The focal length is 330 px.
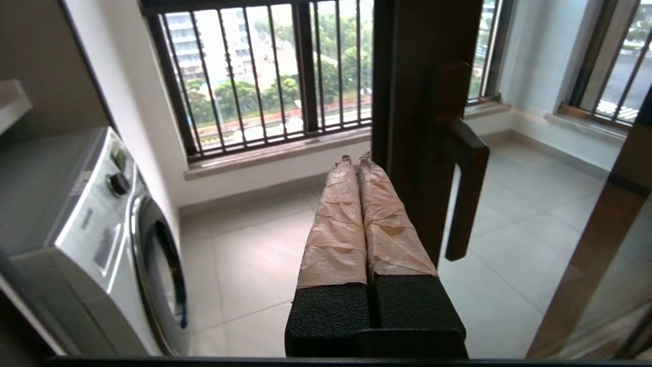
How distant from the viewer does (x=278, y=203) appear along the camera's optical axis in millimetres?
2070

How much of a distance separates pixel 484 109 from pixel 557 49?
62.6 cm

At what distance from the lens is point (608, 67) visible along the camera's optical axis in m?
2.315

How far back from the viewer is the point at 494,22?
8.540 feet

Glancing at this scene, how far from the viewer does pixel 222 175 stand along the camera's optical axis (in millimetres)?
2040

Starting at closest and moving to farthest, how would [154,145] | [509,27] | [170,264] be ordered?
1. [170,264]
2. [154,145]
3. [509,27]

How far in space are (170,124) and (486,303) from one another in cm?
181.1

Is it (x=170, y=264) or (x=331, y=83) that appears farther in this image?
(x=331, y=83)

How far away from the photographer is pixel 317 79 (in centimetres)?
215.8

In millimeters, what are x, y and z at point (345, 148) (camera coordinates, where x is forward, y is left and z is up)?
(2298, -122, 270)

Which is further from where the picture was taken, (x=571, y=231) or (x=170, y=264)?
(x=571, y=231)

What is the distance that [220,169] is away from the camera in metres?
2.014

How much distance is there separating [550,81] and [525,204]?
3.661ft

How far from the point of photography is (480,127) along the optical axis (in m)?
2.770

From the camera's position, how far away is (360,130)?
238.4 centimetres

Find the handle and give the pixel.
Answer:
(466, 193)

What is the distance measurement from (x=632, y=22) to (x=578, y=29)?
0.277m

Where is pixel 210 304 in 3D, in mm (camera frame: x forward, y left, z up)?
(1496, 530, -527)
